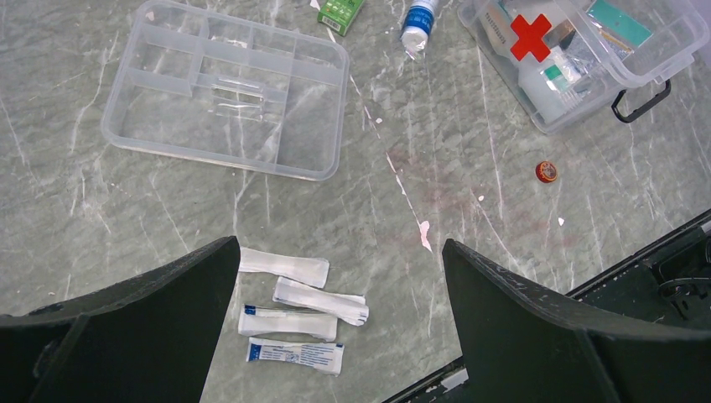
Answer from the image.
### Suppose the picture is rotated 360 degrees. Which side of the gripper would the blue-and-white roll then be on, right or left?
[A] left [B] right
[B]

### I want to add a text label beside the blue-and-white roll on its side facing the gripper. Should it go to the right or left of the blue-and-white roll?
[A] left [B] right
[A]

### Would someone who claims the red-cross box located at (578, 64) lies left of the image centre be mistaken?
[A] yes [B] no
[A]

